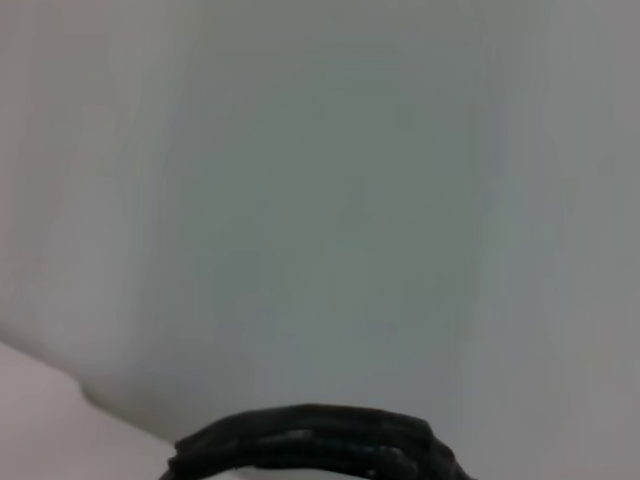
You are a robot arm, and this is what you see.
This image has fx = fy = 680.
Q: For this image, determine the depth of point [282, 159]. Give it in centimetres.
A: 50.2
Q: Camera distance of point [433, 61]? Give it in centimetres.
A: 44.1
Q: So how far away from us is point [482, 259] in this picture? Give it in centimetres.
A: 43.7
Q: Order point [537, 149] and point [291, 139] by distance to the camera: which is closest?
A: point [537, 149]
